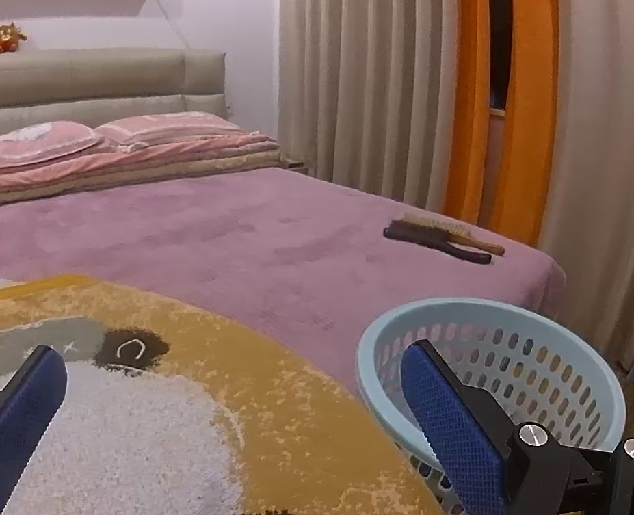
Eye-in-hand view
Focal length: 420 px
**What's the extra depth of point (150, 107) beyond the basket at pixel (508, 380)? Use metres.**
1.58

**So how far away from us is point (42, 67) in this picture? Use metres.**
1.58

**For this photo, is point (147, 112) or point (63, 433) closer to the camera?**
point (63, 433)

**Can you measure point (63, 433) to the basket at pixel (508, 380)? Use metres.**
0.46

